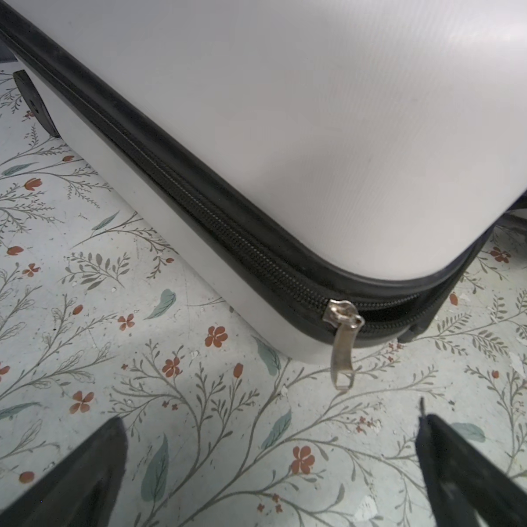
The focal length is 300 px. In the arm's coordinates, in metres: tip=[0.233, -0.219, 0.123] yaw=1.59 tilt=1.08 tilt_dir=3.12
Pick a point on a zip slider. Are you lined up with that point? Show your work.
Zip slider: at (340, 313)
Where the gripper would land if lowered straight down: (254, 461)
Gap right in the picture: about 0.027 m
Gap up in the picture: about 0.039 m
Picture right, in the arm's axes = (cos(yaw), sin(yaw)) = (cos(1.59), sin(1.59)) = (-0.019, 1.000)
Picture up, in the arm's axes = (-sin(yaw), cos(yaw)) = (-1.000, -0.019)
Move = gap right * picture right + gap up * picture up = 0.027 * (-0.019, 1.000) + 0.039 * (-1.000, -0.019) = (-0.040, 0.026) m
Goal = tip + move = (0.233, -0.219) + (-0.040, 0.026) = (0.193, -0.193) m
Length of the move = sqrt((-0.040)^2 + 0.026^2) = 0.048 m
Lined up (within 0.02 m)? 0.048 >= 0.02, so no
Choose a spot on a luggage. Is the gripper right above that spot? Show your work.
Luggage: at (319, 139)
Where the gripper would land if lowered straight down: (254, 461)
Gap right in the picture: about 0.009 m
Gap up in the picture: about 0.064 m
Picture right, in the arm's axes = (cos(yaw), sin(yaw)) = (cos(1.59), sin(1.59)) = (-0.019, 1.000)
Picture up, in the arm's axes = (-sin(yaw), cos(yaw)) = (-1.000, -0.019)
Move = gap right * picture right + gap up * picture up = 0.009 * (-0.019, 1.000) + 0.064 * (-1.000, -0.019) = (-0.064, 0.008) m
Goal = tip + move = (0.233, -0.219) + (-0.064, 0.008) = (0.169, -0.211) m
Length of the move = sqrt((-0.064)^2 + 0.008^2) = 0.064 m
Lined up (within 0.02 m)? 0.064 >= 0.02, so no
